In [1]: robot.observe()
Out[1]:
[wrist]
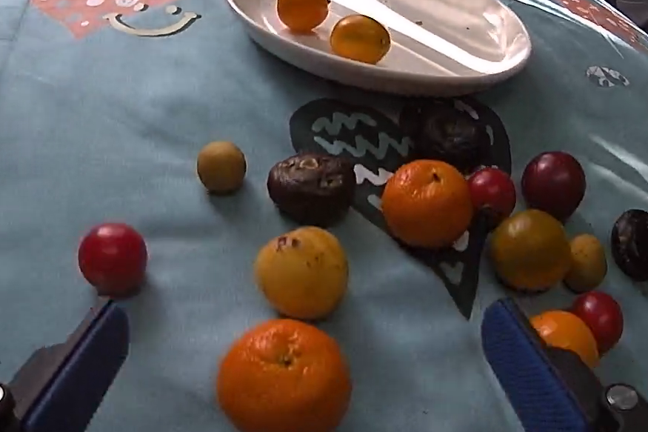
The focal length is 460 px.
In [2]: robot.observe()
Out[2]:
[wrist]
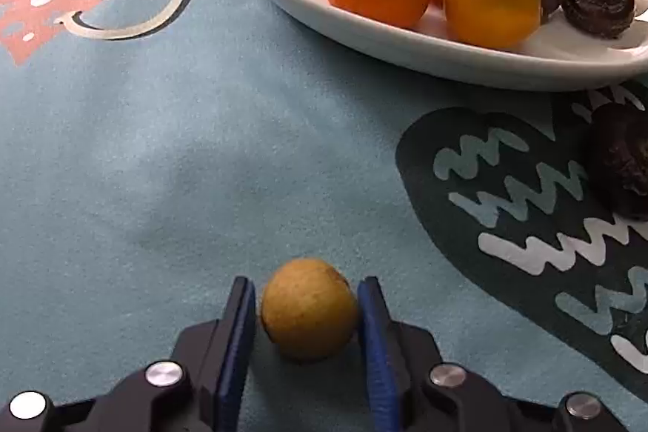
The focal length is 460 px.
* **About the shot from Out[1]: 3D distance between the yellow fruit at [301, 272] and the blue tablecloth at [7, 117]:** 21.9 centimetres.
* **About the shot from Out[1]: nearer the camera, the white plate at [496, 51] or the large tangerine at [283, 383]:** The large tangerine.
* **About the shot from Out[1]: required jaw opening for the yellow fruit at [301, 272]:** 3.6 centimetres.
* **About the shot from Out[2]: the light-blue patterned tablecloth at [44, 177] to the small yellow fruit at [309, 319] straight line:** 11.6 centimetres.
